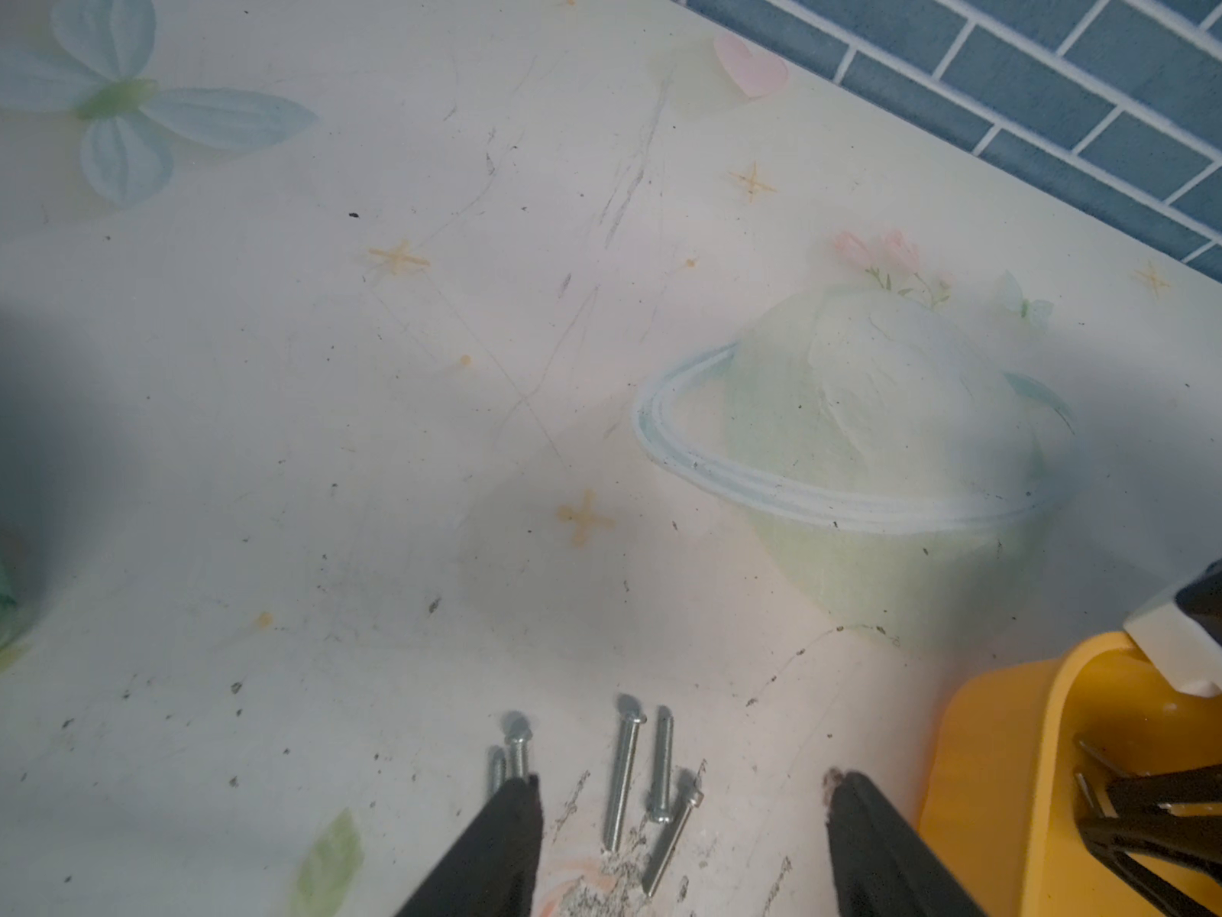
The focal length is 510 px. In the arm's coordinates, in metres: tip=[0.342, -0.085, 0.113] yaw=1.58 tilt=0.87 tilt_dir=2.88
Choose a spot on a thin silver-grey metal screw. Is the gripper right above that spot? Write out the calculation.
Thin silver-grey metal screw: at (632, 714)
Spot straight below the gripper: (598, 739)
Gap right in the picture ≈ 0.011 m
Gap up in the picture ≈ 0.008 m
Picture right, in the arm's axes = (cos(yaw), sin(yaw)) = (cos(1.58), sin(1.58)) = (-0.009, 1.000)
Picture up, in the arm's axes = (-sin(yaw), cos(yaw)) = (-1.000, -0.009)
Move = gap right · picture right + gap up · picture up = 0.011 · (-0.009, 1.000) + 0.008 · (-1.000, -0.009) = (-0.008, 0.011) m
New position = tip + move = (0.342, -0.085) + (-0.008, 0.011) = (0.334, -0.074) m
Length of the move = √((-0.008)² + 0.011²) = 0.014 m
Lined up (within 0.02 m)? 0.014 < 0.02, so yes
